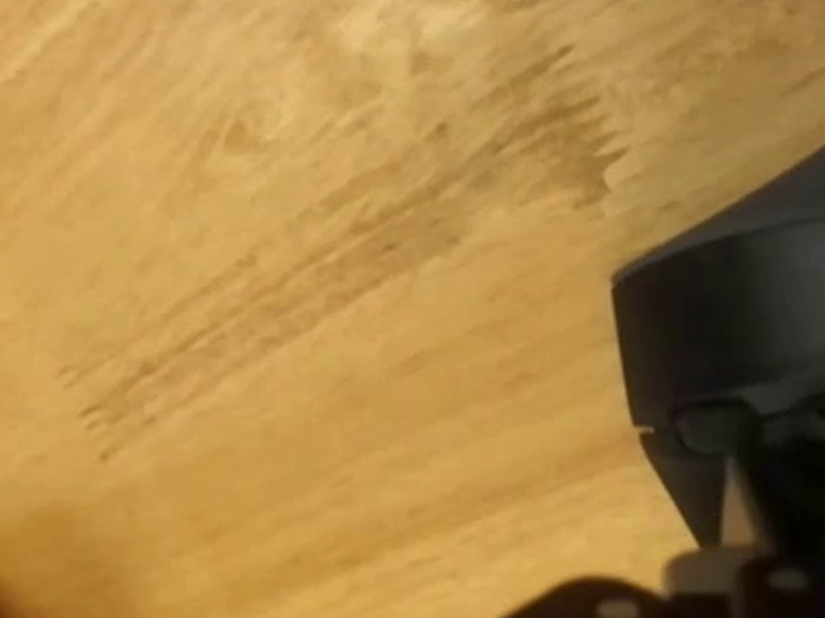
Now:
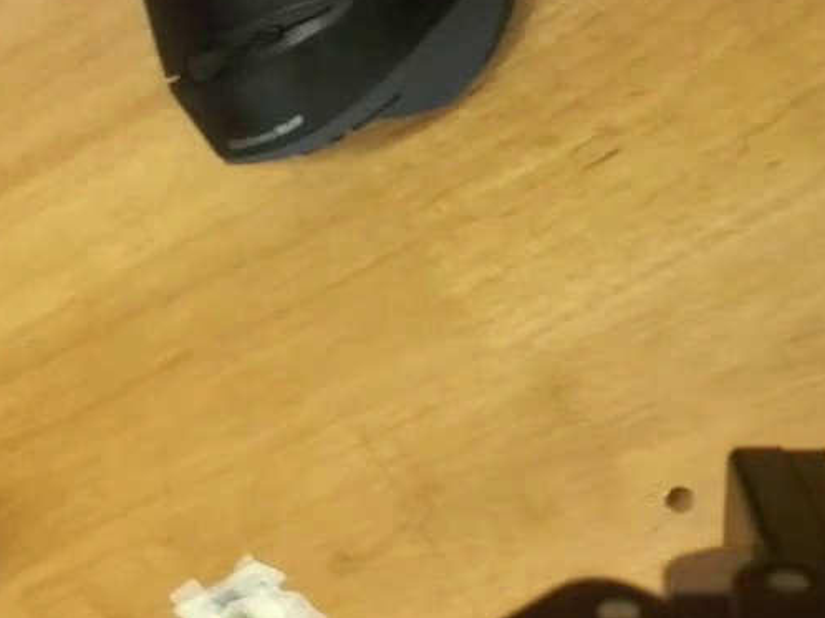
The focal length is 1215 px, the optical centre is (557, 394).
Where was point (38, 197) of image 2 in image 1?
[424, 567]
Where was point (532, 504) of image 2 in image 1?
out of view
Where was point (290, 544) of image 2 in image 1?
out of view
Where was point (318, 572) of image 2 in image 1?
out of view
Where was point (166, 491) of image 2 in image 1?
out of view
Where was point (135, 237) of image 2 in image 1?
out of view
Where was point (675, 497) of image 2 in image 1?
out of view
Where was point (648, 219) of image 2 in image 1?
out of view
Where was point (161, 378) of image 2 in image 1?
out of view
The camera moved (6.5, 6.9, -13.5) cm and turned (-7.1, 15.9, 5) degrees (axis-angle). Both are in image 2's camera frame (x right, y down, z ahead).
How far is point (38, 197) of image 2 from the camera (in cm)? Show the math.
In image 1: (424, 567)
Lens distortion: small
Corrected for the turn = (424, 567) rotated by (7.1, -15.9, -5) degrees = (76, 448)
Shift in y = 448 - 197 = 251 px
Pixels from centre = 448 - 394 = 54 px
Depth = (focal length * move down - pixels from centre * move ahead) / shift = (1215 * 6.9 - 54 * (-13.5)) / 251 = (8383.5 - (-729)) / 251 = 9112.5 / 251 = 36.3 cm
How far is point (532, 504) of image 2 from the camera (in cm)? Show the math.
In image 1: out of view, so can't triangulate
Depth by eye: about 39.1 cm
